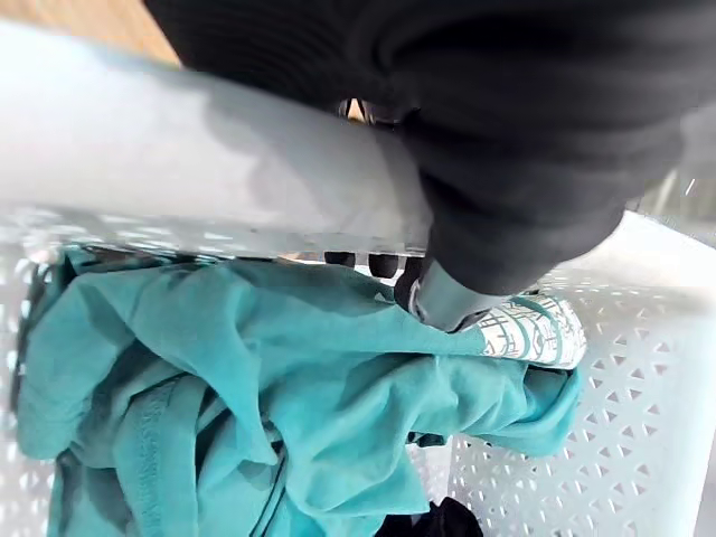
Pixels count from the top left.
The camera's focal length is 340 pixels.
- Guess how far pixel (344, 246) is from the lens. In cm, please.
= 8.7
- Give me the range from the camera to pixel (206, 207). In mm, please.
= 61
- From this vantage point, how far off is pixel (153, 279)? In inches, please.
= 4.5
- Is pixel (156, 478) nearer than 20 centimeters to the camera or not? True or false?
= True
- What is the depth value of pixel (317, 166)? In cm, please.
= 6.2
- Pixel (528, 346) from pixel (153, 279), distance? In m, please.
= 0.155
